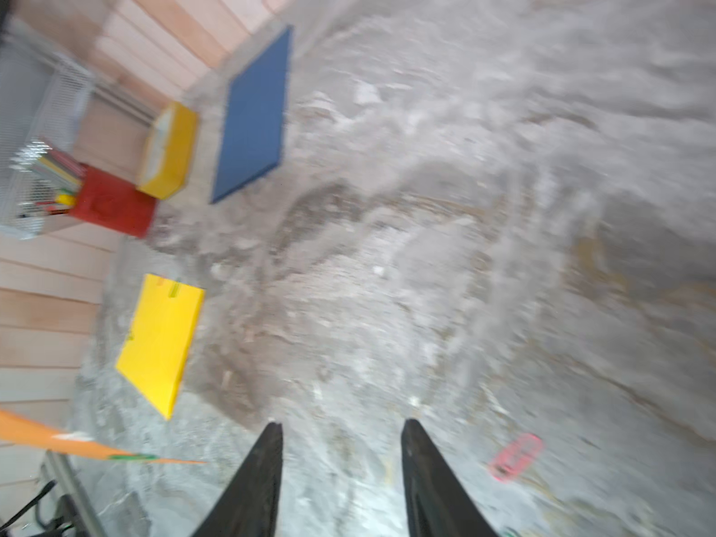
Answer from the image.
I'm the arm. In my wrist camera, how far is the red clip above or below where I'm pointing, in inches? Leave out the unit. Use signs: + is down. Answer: 2.3
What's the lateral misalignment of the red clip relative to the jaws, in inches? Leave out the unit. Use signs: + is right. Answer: 3.3
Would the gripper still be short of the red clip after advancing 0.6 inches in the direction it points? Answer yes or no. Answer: yes
